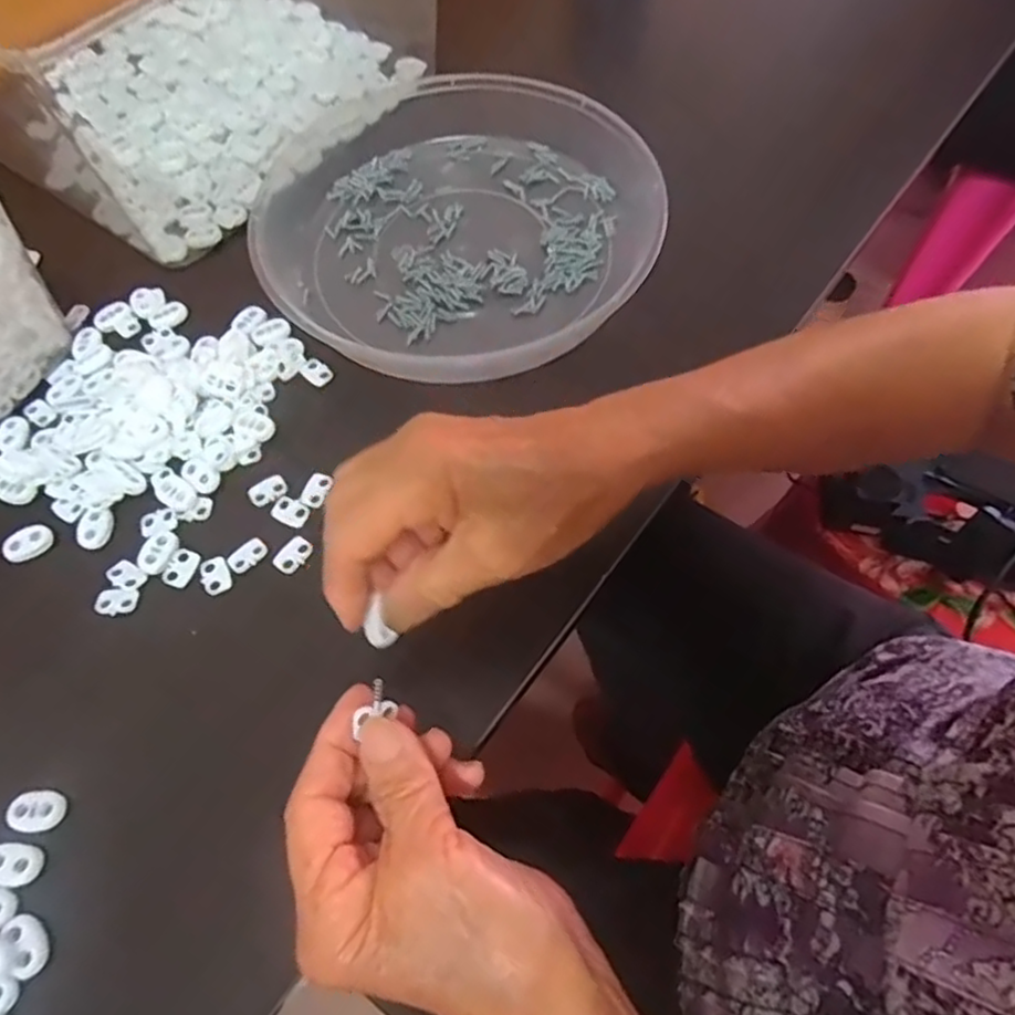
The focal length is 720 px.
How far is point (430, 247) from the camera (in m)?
0.409
